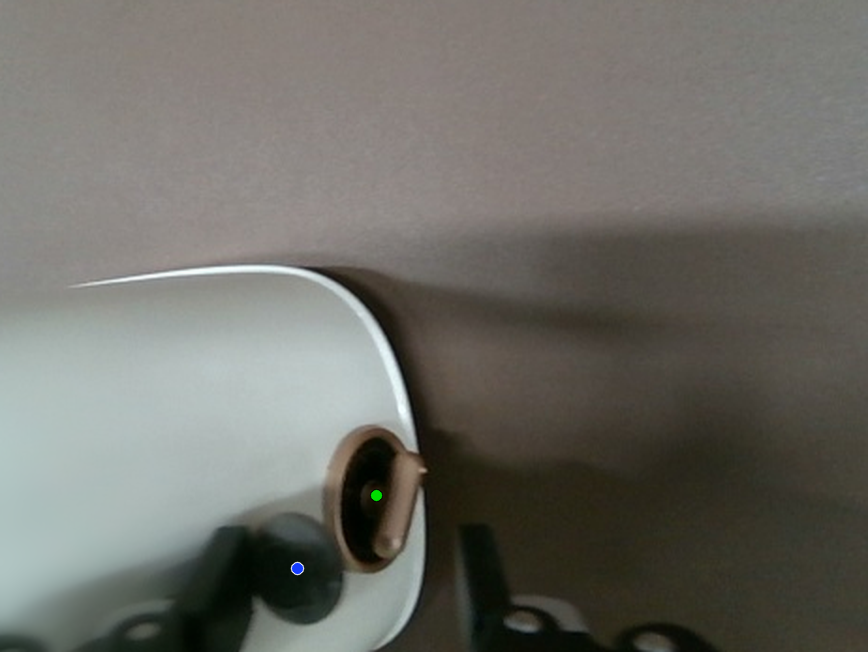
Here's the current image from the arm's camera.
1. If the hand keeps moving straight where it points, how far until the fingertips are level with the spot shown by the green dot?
Estimated 4.1 cm.
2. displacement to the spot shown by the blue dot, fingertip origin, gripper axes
Travel 1.2 cm to the left, 0.2 cm down and 0.3 cm back.
